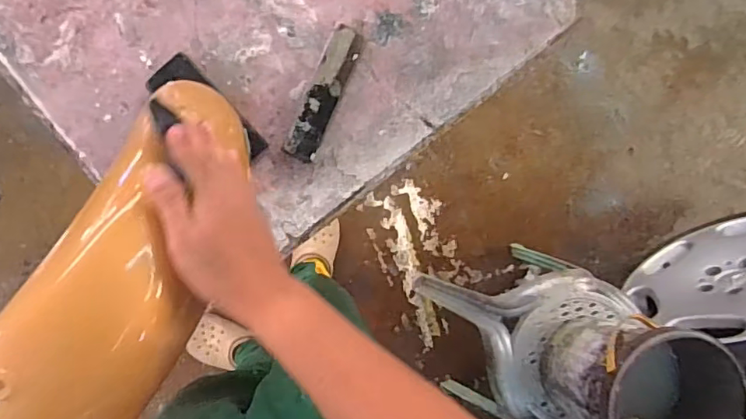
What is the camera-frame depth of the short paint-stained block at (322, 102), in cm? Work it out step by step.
Opposite edges: (353, 27), (295, 159)
True size across the view ~ 16.8 cm
Size in the image = sqrt((353 - 295)**2 + (159 - 27)**2) = 144 px
Focal length ~ 540 px
Distance from the camera = focal length * true size / size in the image = 540 * 16.8 / 144 = 63.0 cm
